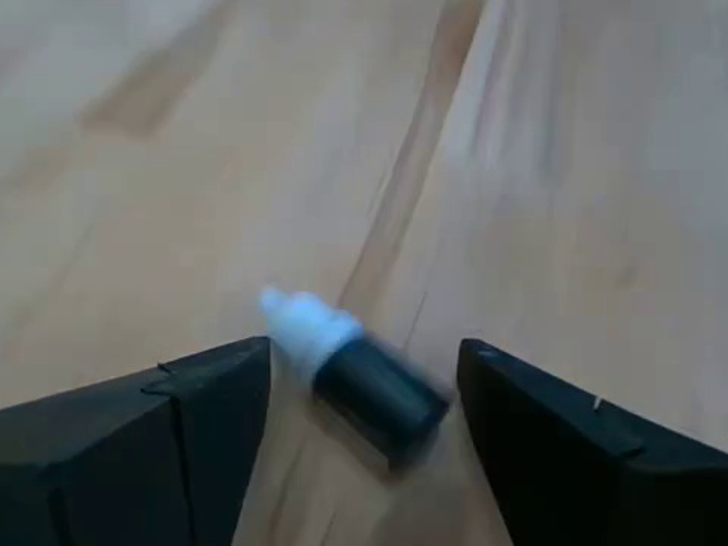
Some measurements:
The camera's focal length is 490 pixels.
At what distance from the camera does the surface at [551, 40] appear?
roughly 19.4cm
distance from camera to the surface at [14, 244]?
roughly 13.9cm
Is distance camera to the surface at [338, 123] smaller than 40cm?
yes
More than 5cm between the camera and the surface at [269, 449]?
yes
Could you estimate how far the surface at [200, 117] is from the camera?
roughly 17.1cm
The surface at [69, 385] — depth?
roughly 11.5cm
